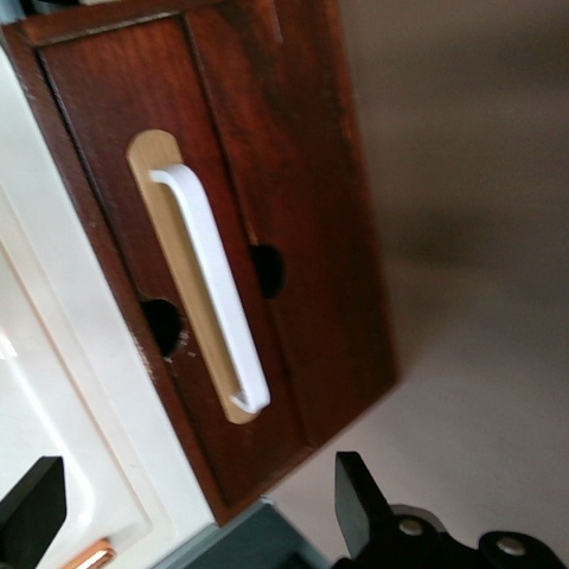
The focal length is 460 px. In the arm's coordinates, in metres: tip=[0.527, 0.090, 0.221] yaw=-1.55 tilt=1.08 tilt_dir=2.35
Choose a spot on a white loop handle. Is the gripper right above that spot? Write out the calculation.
White loop handle: pixel (209, 285)
Going straight down, the gripper lands at: (537, 202)
Offset right in the image ≈ -0.088 m
Offset up in the image ≈ -0.034 m
Image right, in the arm's axes = (cos(yaw), sin(yaw)) = (cos(-1.55), sin(-1.55)) = (0.021, -1.000)
Image up, in the arm's axes = (-sin(yaw), cos(yaw)) = (1.000, 0.021)
Move = offset right * image right + offset up * image up = -0.088 * (0.021, -1.000) + (-0.034) * (1.000, 0.021) = (-0.036, 0.087) m
Target = tip + move = (0.527, 0.090) + (-0.036, 0.087) = (0.491, 0.177) m
Distance to move = sqrt((-0.036)^2 + 0.087^2) = 0.094 m
Lined up (within 0.02 m)? 0.094 >= 0.02, so no
